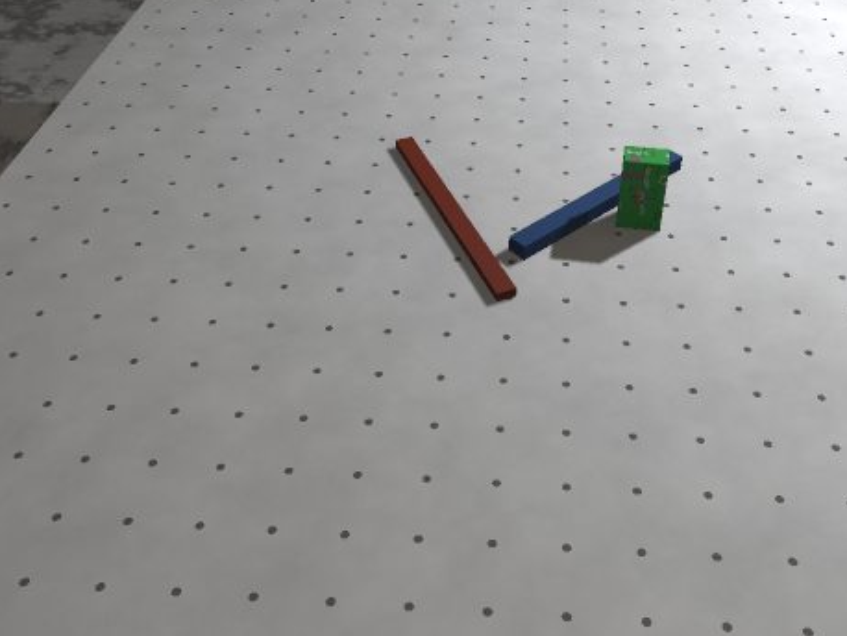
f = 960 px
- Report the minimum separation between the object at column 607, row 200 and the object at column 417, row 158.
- 0.8 inches.
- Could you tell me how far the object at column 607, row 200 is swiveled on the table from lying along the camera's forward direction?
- 52°.
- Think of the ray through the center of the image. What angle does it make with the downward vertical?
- 47°.
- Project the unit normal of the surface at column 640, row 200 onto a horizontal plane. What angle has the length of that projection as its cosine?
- 0°.
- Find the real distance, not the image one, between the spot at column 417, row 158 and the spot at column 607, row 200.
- 7.9 inches.
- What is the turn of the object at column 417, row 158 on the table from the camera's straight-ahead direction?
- 19°.
